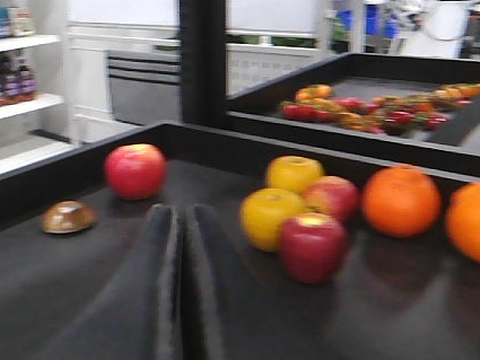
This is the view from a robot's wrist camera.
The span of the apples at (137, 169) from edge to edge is 98 millimeters.
